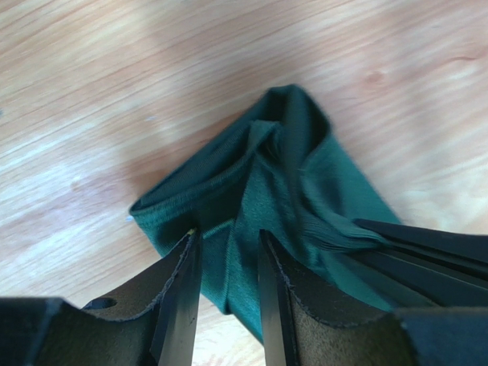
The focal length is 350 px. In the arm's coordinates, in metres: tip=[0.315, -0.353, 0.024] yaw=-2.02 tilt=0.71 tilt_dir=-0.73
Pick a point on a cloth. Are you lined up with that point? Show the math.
Cloth: pixel (273, 180)
Spot straight below the gripper: (227, 234)
Gap right in the picture ≈ 0.019 m
Gap up in the picture ≈ 0.025 m
Picture right, in the arm's axes = (cos(yaw), sin(yaw)) = (cos(-2.02), sin(-2.02)) = (-0.434, -0.901)
Picture up, in the arm's axes = (-sin(yaw), cos(yaw)) = (0.901, -0.434)
Move = gap right · picture right + gap up · picture up = 0.019 · (-0.434, -0.901) + 0.025 · (0.901, -0.434) = (0.014, -0.028) m
Target = tip + move = (0.315, -0.353) + (0.014, -0.028) = (0.329, -0.381) m
Length of the move = √(0.014² + (-0.028)²) = 0.031 m
Lined up (within 0.02 m)? 0.031 ≥ 0.02, so no
